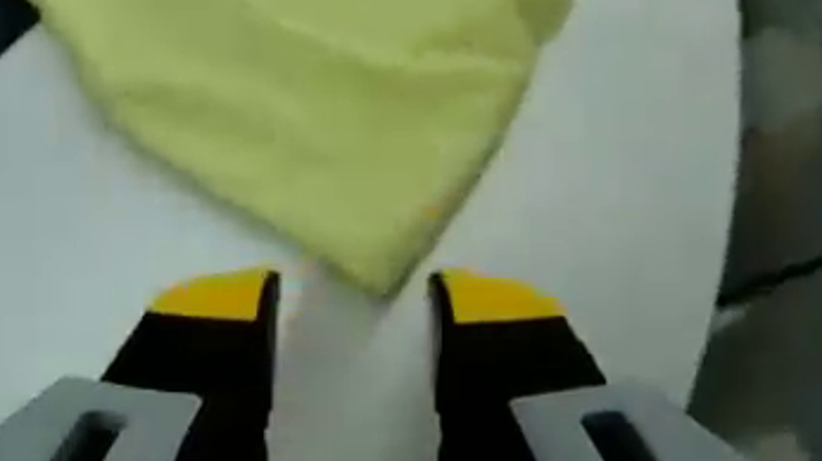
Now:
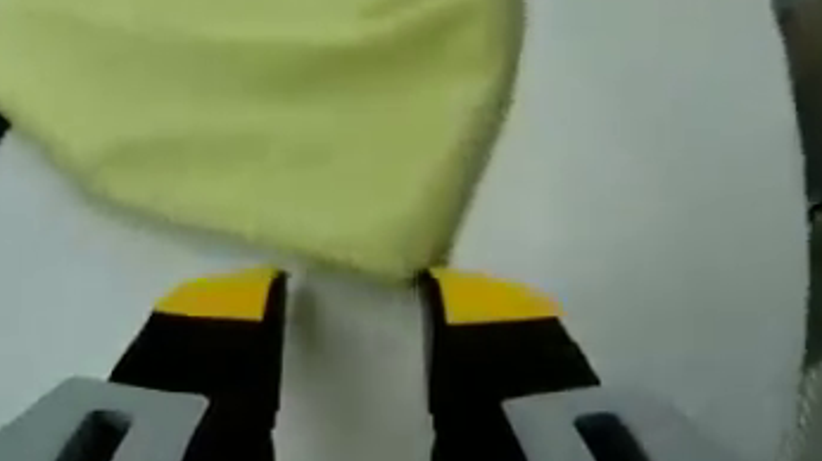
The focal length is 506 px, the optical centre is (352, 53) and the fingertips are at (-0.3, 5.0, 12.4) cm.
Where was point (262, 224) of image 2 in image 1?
[265, 206]
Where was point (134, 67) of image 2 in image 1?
[179, 10]
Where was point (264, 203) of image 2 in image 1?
[270, 187]
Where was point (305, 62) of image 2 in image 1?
[334, 69]
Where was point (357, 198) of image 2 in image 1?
[350, 211]
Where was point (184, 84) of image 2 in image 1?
[226, 42]
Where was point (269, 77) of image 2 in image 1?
[300, 70]
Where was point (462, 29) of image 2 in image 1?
[476, 94]
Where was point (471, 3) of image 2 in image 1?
[494, 75]
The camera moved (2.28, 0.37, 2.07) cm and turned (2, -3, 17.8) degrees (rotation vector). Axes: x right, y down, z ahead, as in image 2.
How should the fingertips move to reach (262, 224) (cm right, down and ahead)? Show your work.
In image 1: (265, 206)
Lens distortion: small
Without the rotation = (265, 206) rotated by (-2, 3, -17.8) degrees = (345, 240)
Disparity in x = 345 − 262 = 83 px
Pixels from centre = 345 − 352 = -7 px
Depth = (focal length × move right − pixels from centre × move ahead) ÷ disparity = (506 × 2.28 − (-7) × 2.07) ÷ 83 = (1153.68 − (-14.49)) ÷ 83 = 1168.17 ÷ 83 = 14.1 cm
Right of the camera ≈ -2.6 cm
Down from the camera ≈ 5.0 cm
From the fingertips = (right, down, depth) − fingertips = (-2.6, 5.0, 14.1) − (-0.3, 5.0, 12.4) = (-2.3, 0.0, 1.7) cm
If I closed now, would that point be between the fingertips? no
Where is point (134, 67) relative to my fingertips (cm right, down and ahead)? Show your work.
In image 1: (179, 10)
Lens distortion: too large to triangulate
Depth by eye ≈ 18.9 cm
Right of the camera ≈ -8.7 cm
Down from the camera ≈ 0.6 cm
From the fingertips = (right, down, depth) − fingertips = (-8.7, 0.6, 18.9) − (-0.3, 5.0, 12.4) = (-8.4, -4.4, 6.5) cm
If I closed now, would that point be between the fingertips? no
